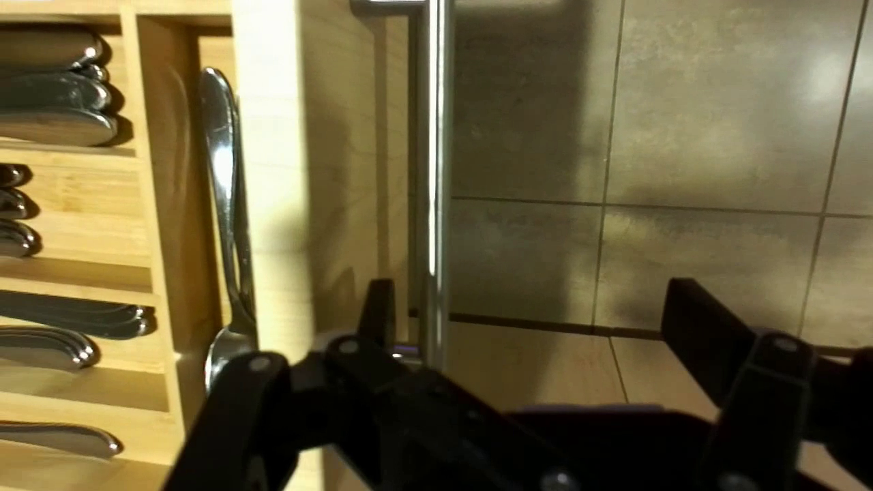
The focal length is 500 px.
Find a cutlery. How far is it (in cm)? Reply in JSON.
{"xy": [43, 125], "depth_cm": 23.5}
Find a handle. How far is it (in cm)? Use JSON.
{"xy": [434, 38], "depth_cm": 16.4}
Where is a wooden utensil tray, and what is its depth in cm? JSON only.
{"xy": [123, 222], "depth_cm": 25.0}
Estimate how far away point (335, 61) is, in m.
0.154
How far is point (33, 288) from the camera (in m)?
0.246
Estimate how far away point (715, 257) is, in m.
0.909
